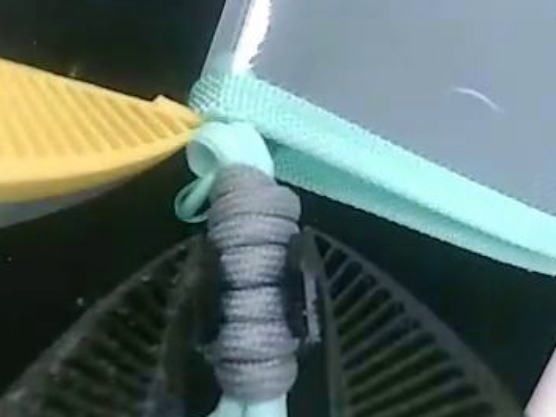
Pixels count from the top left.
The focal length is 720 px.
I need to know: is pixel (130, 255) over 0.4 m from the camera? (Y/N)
N
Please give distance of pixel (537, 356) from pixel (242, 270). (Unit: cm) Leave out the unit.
12.3
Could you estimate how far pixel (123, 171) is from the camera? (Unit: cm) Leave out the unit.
11.9
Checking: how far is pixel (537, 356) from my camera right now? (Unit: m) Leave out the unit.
0.207
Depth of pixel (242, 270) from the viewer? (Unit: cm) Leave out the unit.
12.0
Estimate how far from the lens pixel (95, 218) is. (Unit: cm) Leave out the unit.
18.4
